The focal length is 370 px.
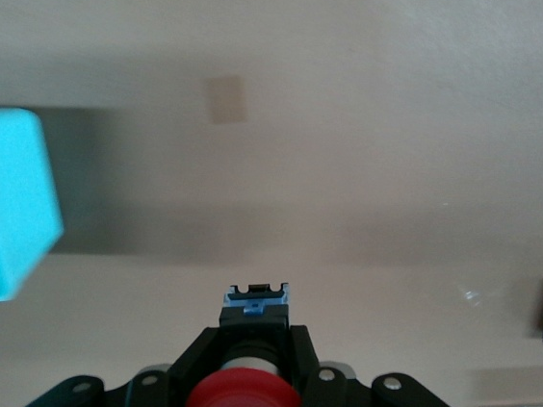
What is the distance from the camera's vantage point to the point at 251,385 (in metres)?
0.110

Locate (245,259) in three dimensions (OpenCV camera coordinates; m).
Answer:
(-0.020, 0.043, 0.291)

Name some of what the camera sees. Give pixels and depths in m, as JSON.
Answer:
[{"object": "cyan bin", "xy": [6, 201], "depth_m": 0.215}]

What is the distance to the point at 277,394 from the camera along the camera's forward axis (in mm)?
107

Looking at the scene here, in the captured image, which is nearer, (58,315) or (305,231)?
(305,231)

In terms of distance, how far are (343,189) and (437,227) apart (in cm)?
8.0

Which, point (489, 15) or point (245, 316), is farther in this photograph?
point (489, 15)

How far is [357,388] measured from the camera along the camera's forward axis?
0.350 feet

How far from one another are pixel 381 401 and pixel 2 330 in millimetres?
346

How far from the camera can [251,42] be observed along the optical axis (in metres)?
0.233

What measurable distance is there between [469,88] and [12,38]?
0.292 meters

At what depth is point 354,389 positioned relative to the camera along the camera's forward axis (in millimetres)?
106

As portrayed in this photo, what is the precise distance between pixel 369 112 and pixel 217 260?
157 mm

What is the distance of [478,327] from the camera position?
31.6 centimetres

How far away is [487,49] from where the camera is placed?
23.3 cm

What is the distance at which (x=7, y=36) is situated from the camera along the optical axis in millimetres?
232

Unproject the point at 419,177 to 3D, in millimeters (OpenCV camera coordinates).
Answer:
(106, -19, 265)

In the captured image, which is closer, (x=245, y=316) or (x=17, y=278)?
(x=245, y=316)
